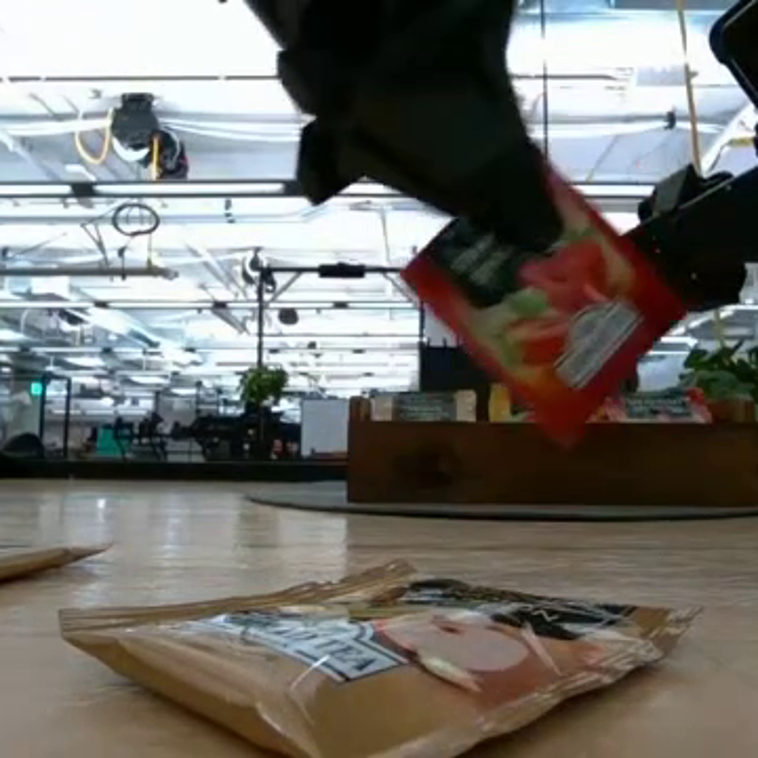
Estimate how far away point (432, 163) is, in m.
0.206
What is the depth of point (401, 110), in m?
0.193
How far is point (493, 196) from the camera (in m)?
0.207
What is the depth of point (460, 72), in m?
0.206
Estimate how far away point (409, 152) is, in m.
0.208
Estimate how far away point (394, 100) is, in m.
0.192
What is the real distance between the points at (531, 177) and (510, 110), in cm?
2.1
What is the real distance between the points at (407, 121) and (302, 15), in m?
0.044
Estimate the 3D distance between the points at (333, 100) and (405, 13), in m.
0.056
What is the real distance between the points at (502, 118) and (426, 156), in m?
0.026
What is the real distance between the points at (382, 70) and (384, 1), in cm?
2.1
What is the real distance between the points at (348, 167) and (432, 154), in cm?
4.8
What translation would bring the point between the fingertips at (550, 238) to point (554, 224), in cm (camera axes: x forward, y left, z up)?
-0.4, 0.0, 0.4
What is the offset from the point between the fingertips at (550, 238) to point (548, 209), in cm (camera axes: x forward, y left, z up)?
-0.6, 0.2, 0.8
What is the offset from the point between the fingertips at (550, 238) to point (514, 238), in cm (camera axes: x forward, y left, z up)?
0.2, 1.1, 0.0
